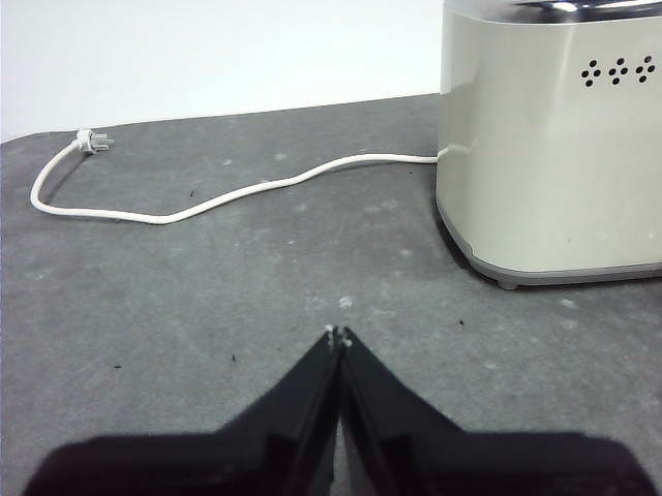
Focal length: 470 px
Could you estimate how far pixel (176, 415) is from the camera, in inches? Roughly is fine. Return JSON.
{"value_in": 10}

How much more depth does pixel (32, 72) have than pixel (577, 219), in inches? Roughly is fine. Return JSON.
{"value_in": 16}

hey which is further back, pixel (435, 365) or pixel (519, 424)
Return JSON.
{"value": "pixel (435, 365)"}

